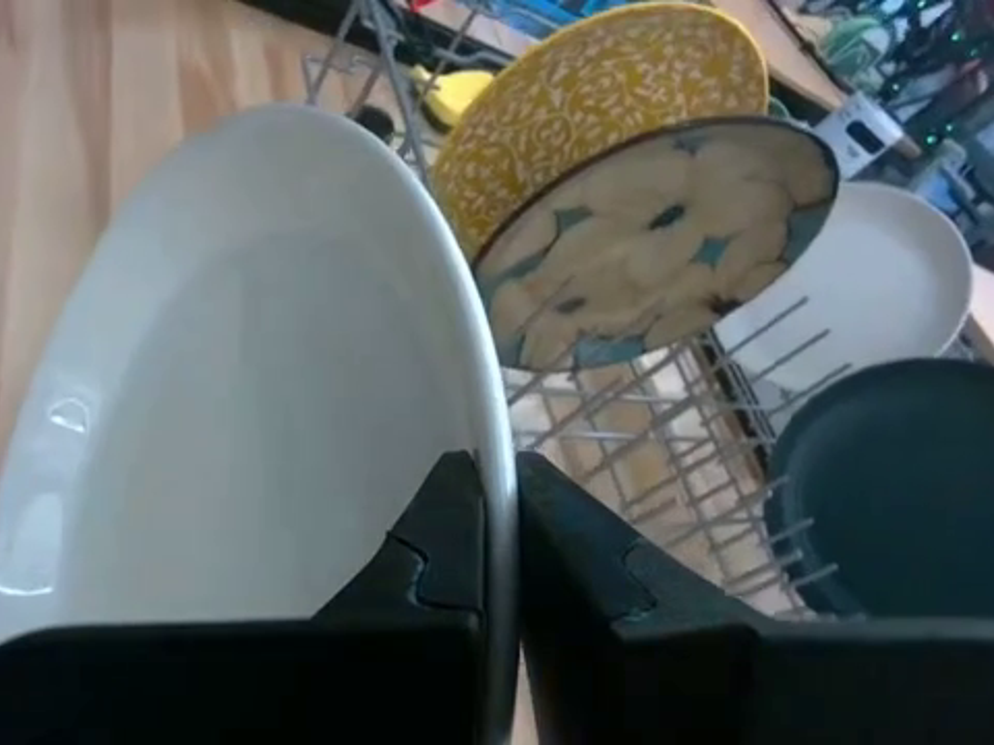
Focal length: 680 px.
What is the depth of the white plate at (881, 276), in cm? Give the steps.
Real span ≈ 18.9 cm
Edges: (786, 387), (941, 215)
Apparent span = √((941 − 786)² + (387 − 215)²) = 232 px
Distance from the camera = focal length × real span ÷ apparent span = 680 × 18.9 ÷ 232 = 55.4 cm
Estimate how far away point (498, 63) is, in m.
0.747
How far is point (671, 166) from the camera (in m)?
0.326
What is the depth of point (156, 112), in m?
0.453
